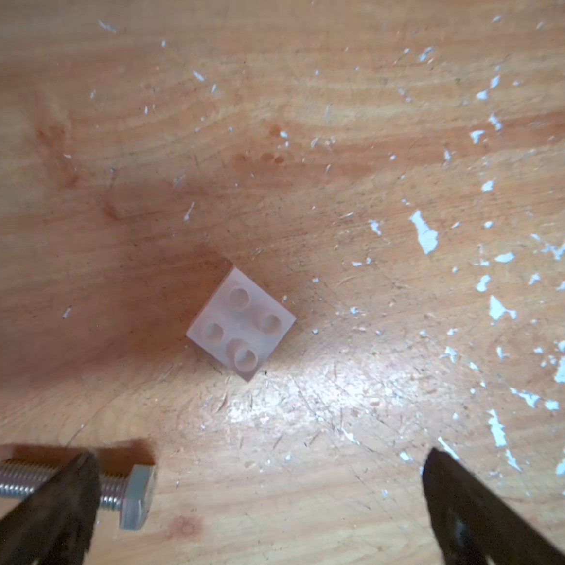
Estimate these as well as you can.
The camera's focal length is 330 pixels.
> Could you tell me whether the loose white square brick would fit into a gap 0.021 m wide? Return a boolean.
false
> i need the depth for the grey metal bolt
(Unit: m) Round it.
0.13
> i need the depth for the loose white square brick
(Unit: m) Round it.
0.13
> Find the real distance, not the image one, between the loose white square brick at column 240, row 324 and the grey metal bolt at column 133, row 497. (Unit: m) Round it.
0.08
